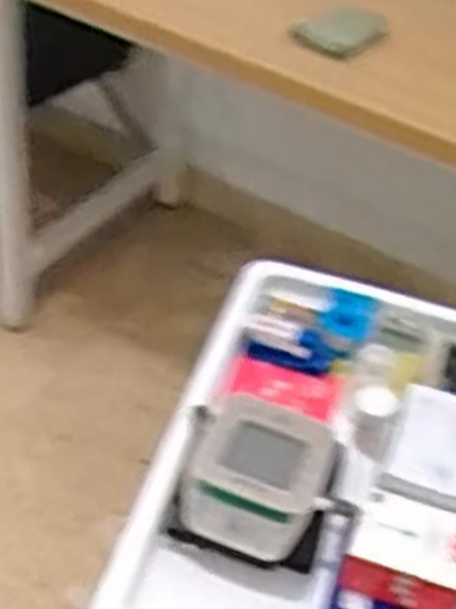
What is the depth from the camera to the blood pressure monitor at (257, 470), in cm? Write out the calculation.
Edges: (292, 409), (234, 555)
Physical size across the view ~ 12.2 cm
Size in the image = sqrt((292 - 234)**2 + (555 - 409)**2) = 157 px
Focal length ~ 1020 px
Depth = focal length * physical size / size in the image = 1020 * 12.2 / 157 = 79.3 cm
